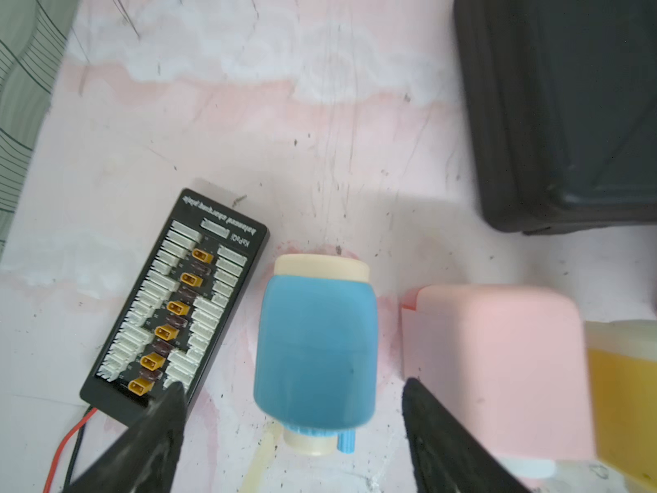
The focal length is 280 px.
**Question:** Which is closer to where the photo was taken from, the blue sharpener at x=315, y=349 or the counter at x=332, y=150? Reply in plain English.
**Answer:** Between the blue sharpener at x=315, y=349 and the counter at x=332, y=150, the one closer to the camera is the blue sharpener.

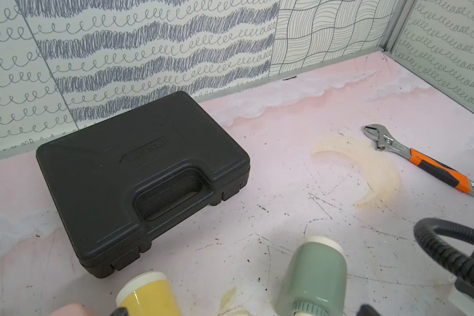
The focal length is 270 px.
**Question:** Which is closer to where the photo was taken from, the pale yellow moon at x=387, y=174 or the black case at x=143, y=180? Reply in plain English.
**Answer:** Between the pale yellow moon at x=387, y=174 and the black case at x=143, y=180, the one closer to the camera is the black case.

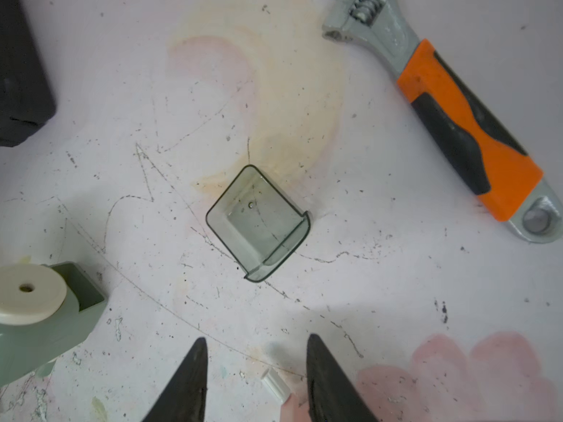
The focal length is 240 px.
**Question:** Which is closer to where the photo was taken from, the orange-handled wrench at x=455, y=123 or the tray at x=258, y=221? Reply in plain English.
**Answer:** Between the orange-handled wrench at x=455, y=123 and the tray at x=258, y=221, the one closer to the camera is the orange-handled wrench.

